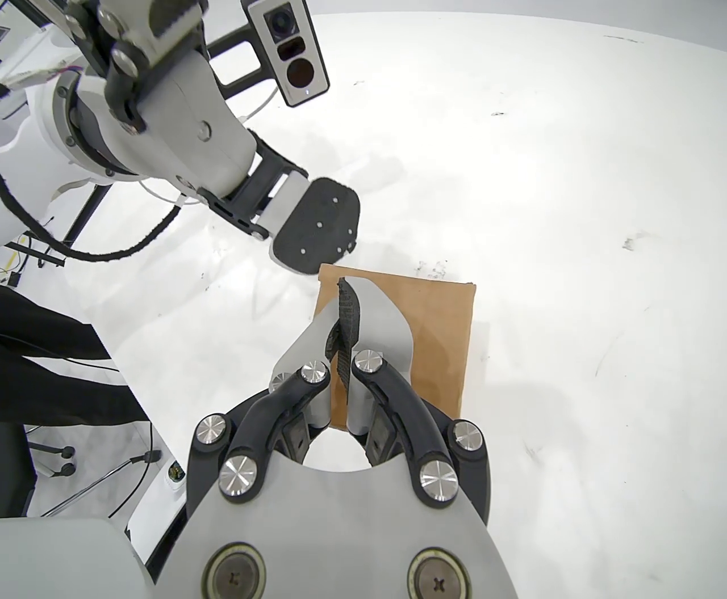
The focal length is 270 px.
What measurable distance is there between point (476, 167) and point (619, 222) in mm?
116

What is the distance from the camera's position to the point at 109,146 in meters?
0.13

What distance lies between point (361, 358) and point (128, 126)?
0.12 meters

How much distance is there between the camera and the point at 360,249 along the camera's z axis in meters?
0.25

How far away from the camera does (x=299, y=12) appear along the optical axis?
14.7 centimetres

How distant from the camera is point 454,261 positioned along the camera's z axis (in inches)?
8.60

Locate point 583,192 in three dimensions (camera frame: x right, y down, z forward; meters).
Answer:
(0.181, -0.082, 0.196)

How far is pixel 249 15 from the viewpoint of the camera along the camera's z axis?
142mm

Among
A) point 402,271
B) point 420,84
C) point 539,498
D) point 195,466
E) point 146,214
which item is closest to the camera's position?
point 195,466

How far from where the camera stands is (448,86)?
271 millimetres

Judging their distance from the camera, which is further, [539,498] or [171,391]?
[171,391]

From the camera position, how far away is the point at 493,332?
19.3 cm

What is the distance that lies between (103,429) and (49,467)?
35.5cm

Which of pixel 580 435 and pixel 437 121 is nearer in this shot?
pixel 580 435

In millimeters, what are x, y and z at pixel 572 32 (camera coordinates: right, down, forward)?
(226, -268, 237)

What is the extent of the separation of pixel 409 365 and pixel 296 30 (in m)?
0.20

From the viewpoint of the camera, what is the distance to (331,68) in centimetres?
34.7
